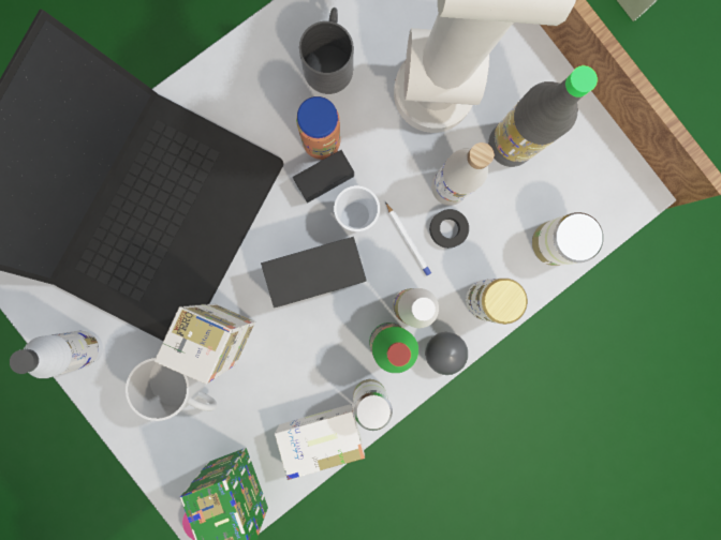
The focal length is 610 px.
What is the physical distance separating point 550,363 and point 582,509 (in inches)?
17.90

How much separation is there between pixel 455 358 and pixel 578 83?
0.421 meters

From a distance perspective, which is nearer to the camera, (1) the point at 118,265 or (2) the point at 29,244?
(2) the point at 29,244

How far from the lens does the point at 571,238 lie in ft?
2.835

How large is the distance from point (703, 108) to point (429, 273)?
1.447 metres

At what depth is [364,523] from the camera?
1.822 metres

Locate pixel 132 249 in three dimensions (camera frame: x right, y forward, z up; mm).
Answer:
(-353, 946, 32)

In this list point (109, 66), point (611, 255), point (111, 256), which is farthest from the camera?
point (611, 255)

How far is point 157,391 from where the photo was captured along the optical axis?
948 mm

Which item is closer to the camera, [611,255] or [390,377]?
[390,377]

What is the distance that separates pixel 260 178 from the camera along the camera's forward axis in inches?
37.62

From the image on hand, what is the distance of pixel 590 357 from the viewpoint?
185.6 centimetres

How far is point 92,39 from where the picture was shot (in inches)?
73.07

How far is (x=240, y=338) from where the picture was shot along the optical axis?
0.870 m

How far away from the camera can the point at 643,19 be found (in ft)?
6.227

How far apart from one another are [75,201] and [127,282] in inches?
5.54

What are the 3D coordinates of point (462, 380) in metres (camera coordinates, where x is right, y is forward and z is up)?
(0.314, 1.844, -0.340)
